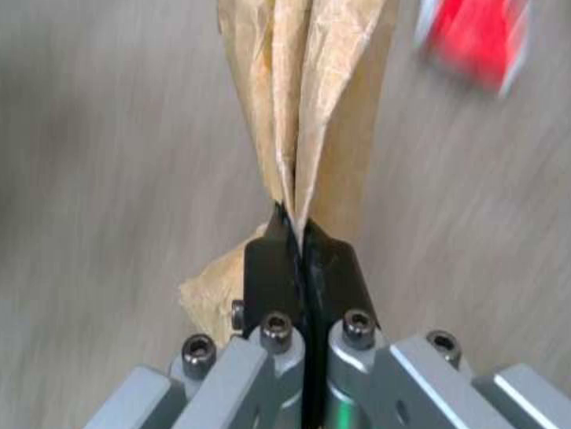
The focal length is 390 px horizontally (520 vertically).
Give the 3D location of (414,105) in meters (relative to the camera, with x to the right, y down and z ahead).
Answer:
(0.116, -0.073, 0.357)

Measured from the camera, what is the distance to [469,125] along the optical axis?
1.127 ft

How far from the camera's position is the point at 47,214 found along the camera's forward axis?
35.5 centimetres

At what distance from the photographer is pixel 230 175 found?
35.0 centimetres

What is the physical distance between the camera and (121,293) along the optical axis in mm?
316

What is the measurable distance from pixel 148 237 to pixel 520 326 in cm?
29.5

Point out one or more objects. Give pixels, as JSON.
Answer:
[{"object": "scrap", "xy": [307, 64]}]

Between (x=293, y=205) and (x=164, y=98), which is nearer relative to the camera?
(x=293, y=205)

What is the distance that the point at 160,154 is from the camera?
14.48 inches

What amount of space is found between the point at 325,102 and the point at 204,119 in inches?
10.75

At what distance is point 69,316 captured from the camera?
0.312 m

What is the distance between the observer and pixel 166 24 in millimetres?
438

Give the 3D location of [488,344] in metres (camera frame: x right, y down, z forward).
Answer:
(0.141, 0.068, 0.274)

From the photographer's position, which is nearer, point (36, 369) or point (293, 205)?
point (293, 205)

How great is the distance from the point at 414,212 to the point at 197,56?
10.01 inches

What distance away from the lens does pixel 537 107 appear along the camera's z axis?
343 mm

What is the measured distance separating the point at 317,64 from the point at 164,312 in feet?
0.756

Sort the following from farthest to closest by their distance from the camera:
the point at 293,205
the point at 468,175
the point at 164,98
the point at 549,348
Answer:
1. the point at 164,98
2. the point at 468,175
3. the point at 549,348
4. the point at 293,205
